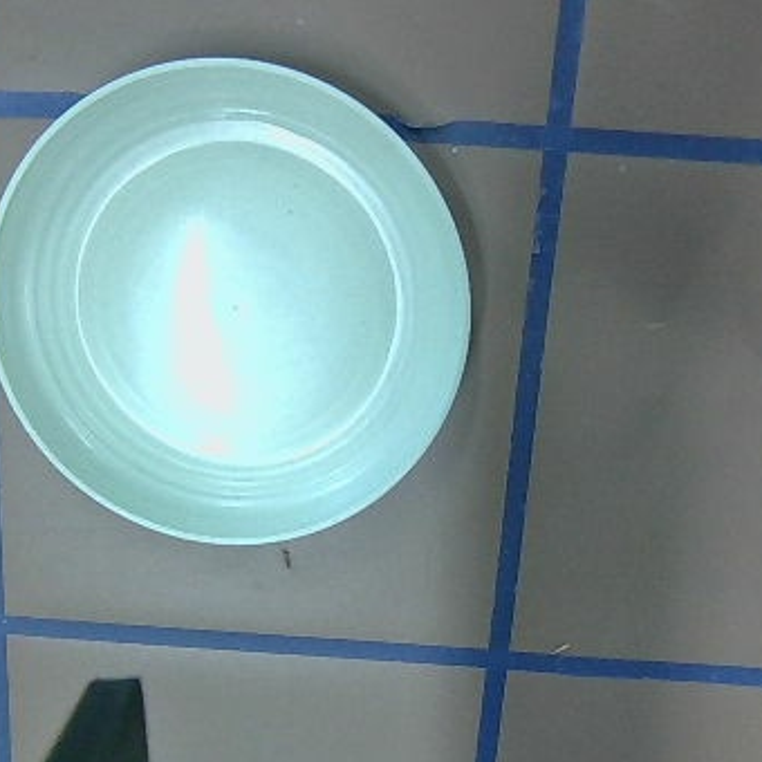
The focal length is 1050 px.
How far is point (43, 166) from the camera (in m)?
0.412
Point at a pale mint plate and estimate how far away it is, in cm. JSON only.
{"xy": [227, 283], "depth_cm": 44.0}
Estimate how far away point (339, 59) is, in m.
0.417
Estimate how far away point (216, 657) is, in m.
0.502
